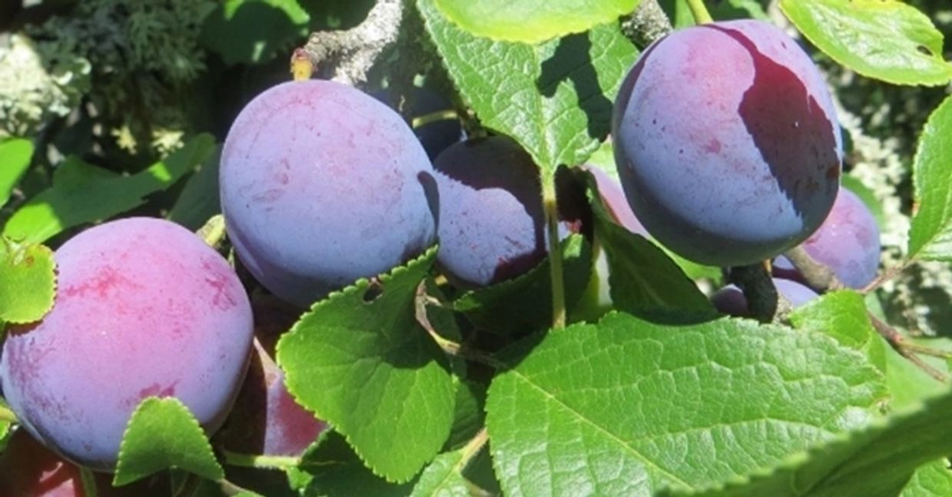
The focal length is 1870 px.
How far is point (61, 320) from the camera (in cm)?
29.5
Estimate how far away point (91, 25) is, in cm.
42.8
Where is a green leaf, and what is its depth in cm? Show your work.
Pixel: (669, 405)
Edge pixels: (487, 424), (951, 439)
Span in pixels = √((951 - 487)² + (439 - 424)²) = 464 px
Actual span ≈ 7.4 cm
Distance from the camera = focal length · actual span / span in pixels = 1870 · 7.4 / 464 = 29.8 cm
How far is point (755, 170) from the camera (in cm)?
29.9
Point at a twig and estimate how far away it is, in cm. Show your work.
Pixel: (813, 270)
Edge pixels: (788, 250), (837, 289)
Span in pixels = √((837 - 788)² + (289 - 250)²) = 63 px
Actual span ≈ 1.2 cm
Distance from the camera = focal length · actual span / span in pixels = 1870 · 1.2 / 63 = 35.6 cm
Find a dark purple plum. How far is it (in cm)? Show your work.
Pixel: (726, 142)
Edge pixels: (698, 26), (757, 260)
Span in pixels = √((757 - 698)² + (260 - 26)²) = 241 px
Actual span ≈ 3.9 cm
Distance from the camera = focal length · actual span / span in pixels = 1870 · 3.9 / 241 = 30.3 cm
